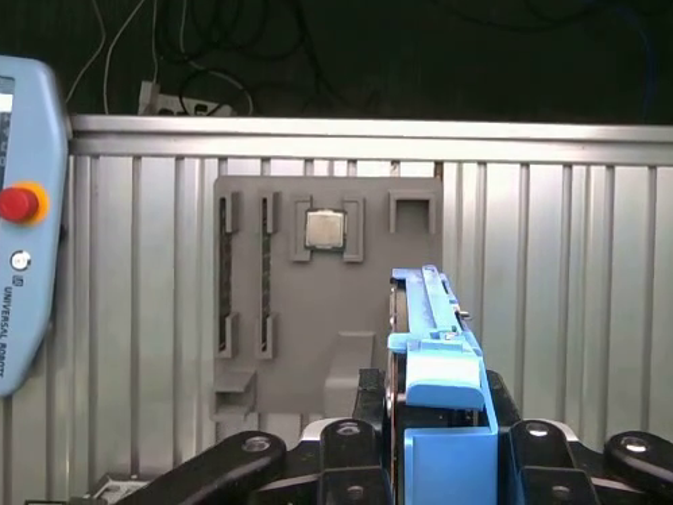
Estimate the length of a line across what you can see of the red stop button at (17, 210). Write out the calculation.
Physical span ≈ 2.9 cm
Edges: (17, 188), (17, 223)
Span in pixels = 223 − 188 = 35 px
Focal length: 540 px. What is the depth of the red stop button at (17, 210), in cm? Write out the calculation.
Depth = focal length × physical span / span in pixels = 540 × 2.9 / 35 = 44.7 cm
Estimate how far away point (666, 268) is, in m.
0.494
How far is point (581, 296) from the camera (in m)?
0.493
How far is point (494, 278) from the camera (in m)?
0.492
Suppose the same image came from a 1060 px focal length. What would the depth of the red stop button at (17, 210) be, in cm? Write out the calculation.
Depth = focal length × physical span / span in pixels = 1060 × 2.9 / 35 = 87.8 cm
